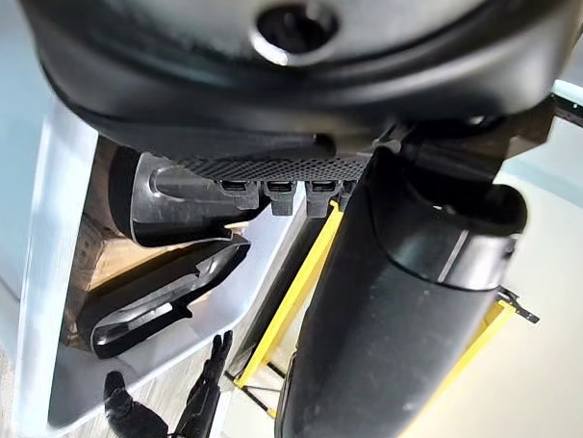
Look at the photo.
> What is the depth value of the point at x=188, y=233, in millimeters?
395 millimeters
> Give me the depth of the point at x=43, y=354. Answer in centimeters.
26.3 centimeters
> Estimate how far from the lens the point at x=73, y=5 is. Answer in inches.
1.6 inches
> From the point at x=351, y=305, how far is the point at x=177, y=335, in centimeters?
54.0 centimeters
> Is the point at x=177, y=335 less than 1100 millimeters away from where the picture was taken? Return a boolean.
true
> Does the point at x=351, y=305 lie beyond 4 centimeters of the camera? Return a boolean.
true
